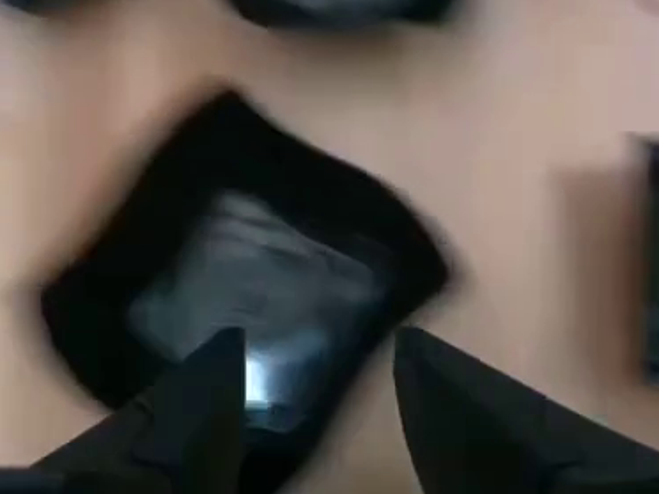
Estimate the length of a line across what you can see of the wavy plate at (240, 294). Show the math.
Real size ≈ 9.1 cm
Edge pixels: (124, 197), (351, 383)
Size in the image = √((351 − 124)² + (383 − 197)²) = 293 px
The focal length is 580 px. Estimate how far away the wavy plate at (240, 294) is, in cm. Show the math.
Depth = focal length × real size ÷ size in the image = 580 × 9.1 ÷ 293 = 18.0 cm
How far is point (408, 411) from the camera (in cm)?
9.8
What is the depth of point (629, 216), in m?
0.151
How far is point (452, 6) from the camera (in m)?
0.174
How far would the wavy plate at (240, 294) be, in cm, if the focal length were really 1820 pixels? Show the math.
Depth = focal length × real size ÷ size in the image = 1820 × 9.1 ÷ 293 = 56.5 cm
